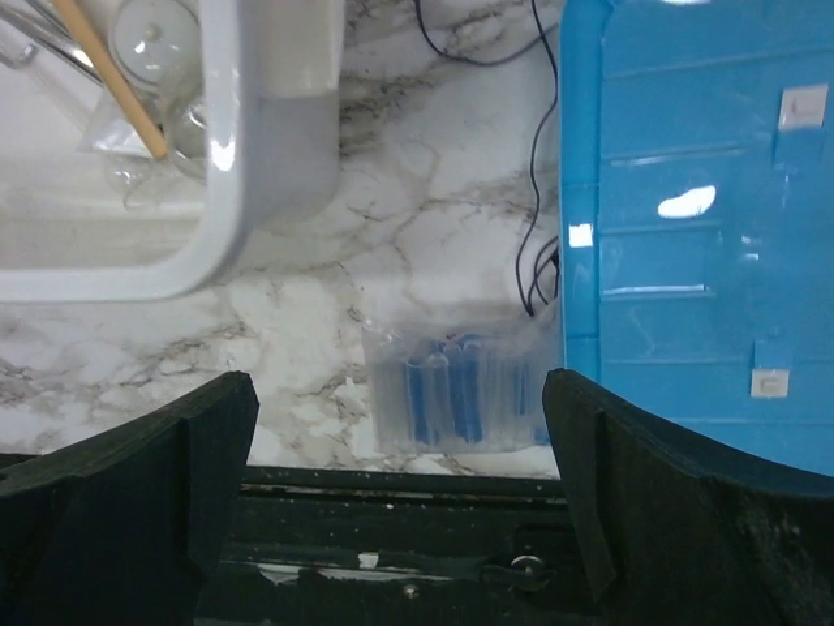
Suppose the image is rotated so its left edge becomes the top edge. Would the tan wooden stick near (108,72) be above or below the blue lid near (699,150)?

above

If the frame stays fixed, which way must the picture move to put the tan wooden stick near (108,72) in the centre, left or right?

right

